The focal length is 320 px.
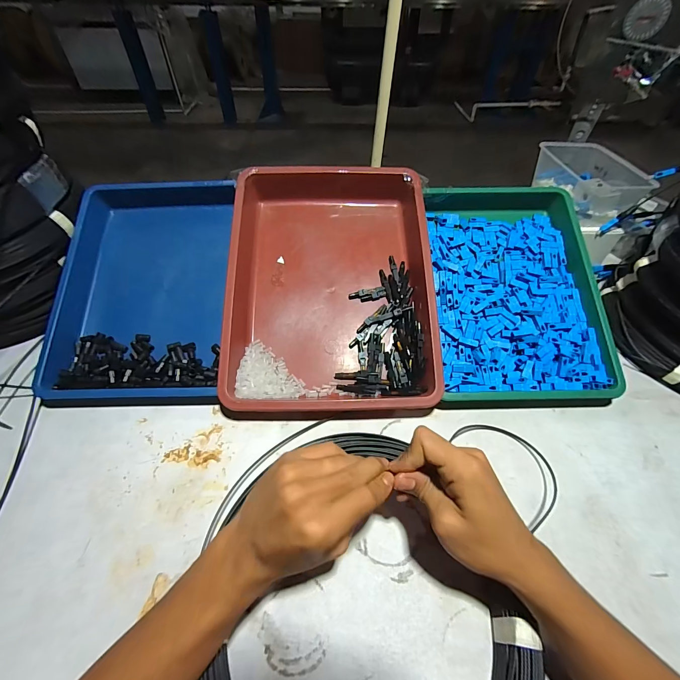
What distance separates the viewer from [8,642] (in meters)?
0.261

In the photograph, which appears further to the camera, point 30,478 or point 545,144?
point 545,144

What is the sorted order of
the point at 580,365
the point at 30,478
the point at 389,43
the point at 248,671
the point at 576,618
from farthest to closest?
1. the point at 389,43
2. the point at 580,365
3. the point at 30,478
4. the point at 248,671
5. the point at 576,618

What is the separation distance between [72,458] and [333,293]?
1.209ft

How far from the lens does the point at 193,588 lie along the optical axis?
0.722ft

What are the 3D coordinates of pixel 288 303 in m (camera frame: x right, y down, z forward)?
(-0.073, -0.052, 0.464)

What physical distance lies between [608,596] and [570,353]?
0.248 m

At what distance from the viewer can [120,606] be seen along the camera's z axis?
28.1 centimetres

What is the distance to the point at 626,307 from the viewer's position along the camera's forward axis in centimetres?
47.4

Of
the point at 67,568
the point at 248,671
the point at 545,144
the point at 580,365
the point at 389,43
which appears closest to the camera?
the point at 248,671

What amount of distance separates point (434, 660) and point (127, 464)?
348mm

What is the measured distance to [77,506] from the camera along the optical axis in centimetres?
33.1

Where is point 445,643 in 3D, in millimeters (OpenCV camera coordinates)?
(87, 250, 267)

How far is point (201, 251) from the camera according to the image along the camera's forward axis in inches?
19.33

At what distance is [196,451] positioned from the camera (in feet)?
1.218

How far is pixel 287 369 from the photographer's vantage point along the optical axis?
43.1 cm

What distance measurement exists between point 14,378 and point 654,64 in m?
1.038

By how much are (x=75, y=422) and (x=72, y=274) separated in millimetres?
200

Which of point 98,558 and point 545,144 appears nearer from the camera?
point 98,558

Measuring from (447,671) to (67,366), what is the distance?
52.0 cm

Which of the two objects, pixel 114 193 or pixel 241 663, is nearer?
pixel 241 663

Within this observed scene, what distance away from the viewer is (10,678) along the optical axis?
0.814ft

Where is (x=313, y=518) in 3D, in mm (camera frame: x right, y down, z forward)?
(-17, 112, 204)
